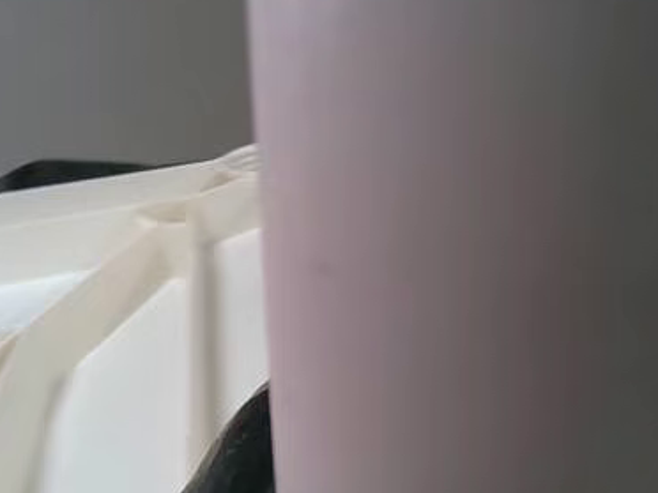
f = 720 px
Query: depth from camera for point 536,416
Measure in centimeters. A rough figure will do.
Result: 5 cm
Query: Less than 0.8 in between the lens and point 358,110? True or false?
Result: False
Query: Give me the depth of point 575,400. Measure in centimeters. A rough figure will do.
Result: 5 cm
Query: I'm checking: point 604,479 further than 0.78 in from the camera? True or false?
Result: True
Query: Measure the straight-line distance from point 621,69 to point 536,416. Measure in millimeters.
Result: 24 mm
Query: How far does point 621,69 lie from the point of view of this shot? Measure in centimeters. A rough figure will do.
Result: 4 cm
